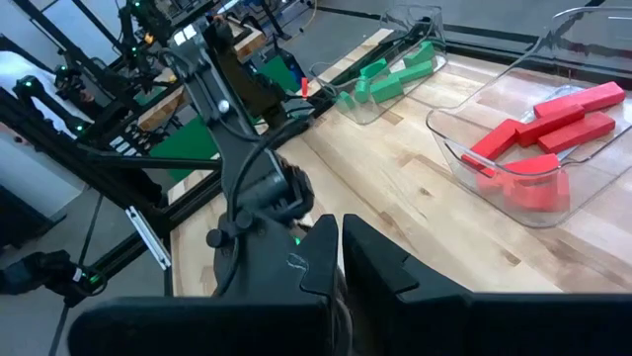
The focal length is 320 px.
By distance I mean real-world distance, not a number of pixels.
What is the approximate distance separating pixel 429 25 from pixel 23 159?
4.438 m

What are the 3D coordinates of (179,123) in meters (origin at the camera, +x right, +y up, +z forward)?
(-0.707, 0.274, 1.677)

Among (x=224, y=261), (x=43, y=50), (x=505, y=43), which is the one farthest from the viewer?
(x=43, y=50)

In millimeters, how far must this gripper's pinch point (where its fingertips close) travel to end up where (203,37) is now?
318

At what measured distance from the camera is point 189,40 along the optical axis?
343mm

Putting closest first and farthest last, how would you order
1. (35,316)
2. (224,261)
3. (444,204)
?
(224,261)
(444,204)
(35,316)

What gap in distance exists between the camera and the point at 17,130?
0.539 metres

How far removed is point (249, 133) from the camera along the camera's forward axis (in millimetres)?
312

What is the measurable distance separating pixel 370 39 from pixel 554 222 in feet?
2.347

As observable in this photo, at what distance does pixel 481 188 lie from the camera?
1.376 feet

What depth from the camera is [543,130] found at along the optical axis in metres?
0.412

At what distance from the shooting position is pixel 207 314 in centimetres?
3.4

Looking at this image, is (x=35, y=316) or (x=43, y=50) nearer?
(x=35, y=316)

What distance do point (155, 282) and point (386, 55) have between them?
2.339 feet

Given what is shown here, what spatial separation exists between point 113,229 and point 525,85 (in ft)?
10.520

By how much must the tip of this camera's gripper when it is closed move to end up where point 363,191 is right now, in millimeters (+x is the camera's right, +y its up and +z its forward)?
(71, -7, 417)

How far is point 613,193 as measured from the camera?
1.120 ft

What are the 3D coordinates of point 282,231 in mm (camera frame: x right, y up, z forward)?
(-20, -36, 204)

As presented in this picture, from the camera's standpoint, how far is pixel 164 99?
162.8cm

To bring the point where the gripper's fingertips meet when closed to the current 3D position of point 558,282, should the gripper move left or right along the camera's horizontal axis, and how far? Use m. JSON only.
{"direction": "right", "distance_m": 0.230}

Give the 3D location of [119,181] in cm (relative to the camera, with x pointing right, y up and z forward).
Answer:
(-40.0, -1.2, 65.6)

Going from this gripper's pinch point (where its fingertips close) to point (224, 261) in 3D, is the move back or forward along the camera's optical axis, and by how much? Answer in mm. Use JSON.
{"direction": "forward", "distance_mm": 103}

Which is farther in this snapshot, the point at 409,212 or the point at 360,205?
the point at 360,205

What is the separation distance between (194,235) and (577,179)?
65.8 cm

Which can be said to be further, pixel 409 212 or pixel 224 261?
pixel 409 212

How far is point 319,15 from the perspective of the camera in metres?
3.844

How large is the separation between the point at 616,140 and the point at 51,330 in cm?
339.1
